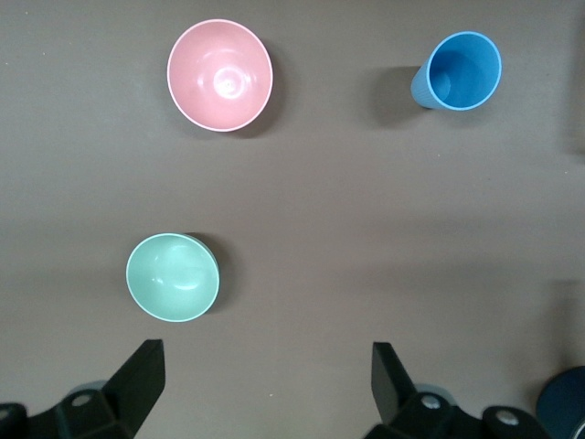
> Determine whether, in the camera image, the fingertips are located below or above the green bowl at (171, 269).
below
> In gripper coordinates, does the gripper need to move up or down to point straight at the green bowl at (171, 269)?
down
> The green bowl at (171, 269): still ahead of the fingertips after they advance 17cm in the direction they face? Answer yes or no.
yes
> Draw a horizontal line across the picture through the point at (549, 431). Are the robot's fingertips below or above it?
above
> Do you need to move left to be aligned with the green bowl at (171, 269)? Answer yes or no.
yes
